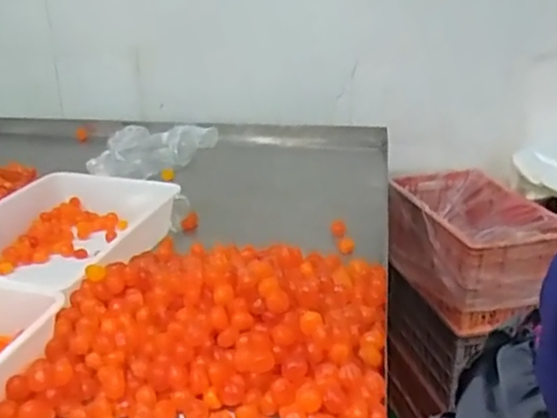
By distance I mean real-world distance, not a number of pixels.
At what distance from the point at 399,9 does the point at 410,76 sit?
18.6cm

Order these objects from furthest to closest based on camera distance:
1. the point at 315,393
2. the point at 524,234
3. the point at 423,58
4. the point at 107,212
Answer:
1. the point at 423,58
2. the point at 524,234
3. the point at 107,212
4. the point at 315,393

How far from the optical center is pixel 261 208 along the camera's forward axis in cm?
145.8

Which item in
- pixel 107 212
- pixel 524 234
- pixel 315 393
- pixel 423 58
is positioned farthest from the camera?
pixel 423 58

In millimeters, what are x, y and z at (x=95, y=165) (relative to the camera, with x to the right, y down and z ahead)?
(-391, -93, 1275)

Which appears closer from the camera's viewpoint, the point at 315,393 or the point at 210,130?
the point at 315,393

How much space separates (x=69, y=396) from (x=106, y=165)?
2.043 ft

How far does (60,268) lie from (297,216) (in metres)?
0.57

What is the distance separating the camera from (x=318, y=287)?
3.005 feet

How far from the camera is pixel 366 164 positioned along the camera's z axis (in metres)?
1.54

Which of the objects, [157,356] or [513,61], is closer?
[157,356]

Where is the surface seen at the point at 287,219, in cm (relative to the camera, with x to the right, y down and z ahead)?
(2.1, 2.6, 143.7)

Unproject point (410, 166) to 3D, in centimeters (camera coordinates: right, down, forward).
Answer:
(37.8, -12.2, 174.3)

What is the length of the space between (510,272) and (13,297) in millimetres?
1071

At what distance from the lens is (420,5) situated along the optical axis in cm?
152.7

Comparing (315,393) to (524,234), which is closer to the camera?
(315,393)

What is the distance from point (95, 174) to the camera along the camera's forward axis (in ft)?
4.16

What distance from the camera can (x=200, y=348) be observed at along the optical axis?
0.80 m

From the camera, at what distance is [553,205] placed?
1601mm

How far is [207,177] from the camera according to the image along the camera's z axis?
4.907 ft

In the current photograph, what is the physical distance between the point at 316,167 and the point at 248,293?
0.78 meters

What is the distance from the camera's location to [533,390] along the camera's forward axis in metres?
0.32

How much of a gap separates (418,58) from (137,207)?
0.86 m
